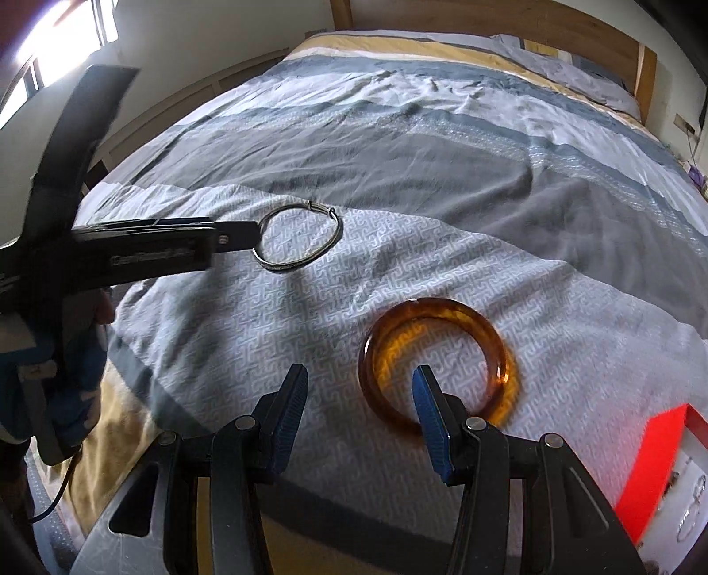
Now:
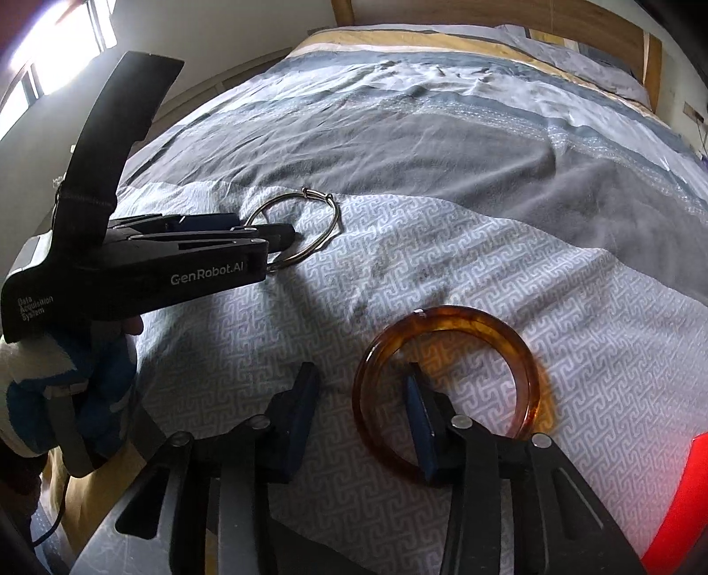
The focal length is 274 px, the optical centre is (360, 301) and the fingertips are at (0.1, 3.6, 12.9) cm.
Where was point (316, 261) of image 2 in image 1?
[324, 263]
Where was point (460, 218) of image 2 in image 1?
[444, 232]
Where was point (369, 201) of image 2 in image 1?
[370, 216]
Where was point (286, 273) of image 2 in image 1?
[296, 273]
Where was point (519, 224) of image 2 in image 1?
[492, 239]
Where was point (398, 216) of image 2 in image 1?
[394, 229]
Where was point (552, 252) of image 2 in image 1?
[519, 262]
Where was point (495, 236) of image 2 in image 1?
[473, 248]
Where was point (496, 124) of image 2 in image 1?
[481, 145]
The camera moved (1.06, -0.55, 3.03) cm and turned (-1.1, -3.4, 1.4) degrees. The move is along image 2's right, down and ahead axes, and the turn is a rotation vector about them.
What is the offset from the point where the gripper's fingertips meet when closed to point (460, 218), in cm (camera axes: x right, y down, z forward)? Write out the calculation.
Same point in image 1: (444, 232)
Lens distortion: small
With the camera's turn undone = (444, 232) rotated by (1.1, 3.4, -1.4) degrees = (461, 223)
Disparity in y = 223 − 218 = 5 px, too small to triangulate
Depth ≈ 13.5 cm
Right of the camera ≈ 5.4 cm
Down from the camera ≈ -4.4 cm
From the fingertips = (right, down, depth) − fingertips = (5.4, -4.4, 13.5) − (0.1, 3.6, 12.9) = (5.3, -8.0, 0.6) cm
Would closing now pinch that exact spot? no
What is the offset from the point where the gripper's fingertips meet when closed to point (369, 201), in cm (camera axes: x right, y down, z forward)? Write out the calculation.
Same point in image 1: (370, 216)
Lens distortion: small
With the camera's turn undone = (370, 216) rotated by (1.1, 3.4, -1.4) degrees = (384, 209)
Disparity in x = 384 − 369 = 15 px
Pixels from centre = 384 − 360 = 24 px
Depth = (focal length × move right − pixels from centre × move ahead) / disparity = (274 × 1.06 − 24 × 3.03) / 15 = (290.44 − 72.72) / 15 = 217.72 / 15 = 14.5 cm
Right of the camera ≈ 0.5 cm
Down from the camera ≈ -5.5 cm
From the fingertips = (right, down, depth) − fingertips = (0.5, -5.5, 14.5) − (0.1, 3.6, 12.9) = (0.4, -9.1, 1.6) cm
Would closing now pinch that exact spot? no
